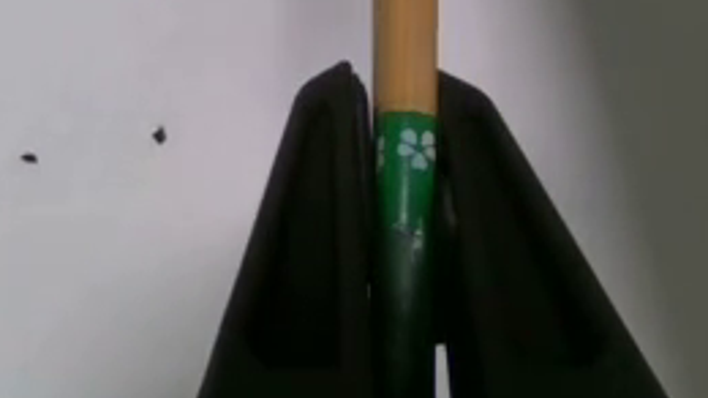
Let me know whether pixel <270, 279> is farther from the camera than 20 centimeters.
no
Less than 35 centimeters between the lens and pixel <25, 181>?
yes
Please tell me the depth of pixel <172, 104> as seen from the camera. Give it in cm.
22.8 centimeters
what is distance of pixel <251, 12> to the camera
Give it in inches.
9.3 inches
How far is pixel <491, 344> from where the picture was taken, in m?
0.081 meters
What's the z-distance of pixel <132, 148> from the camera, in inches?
8.9 inches
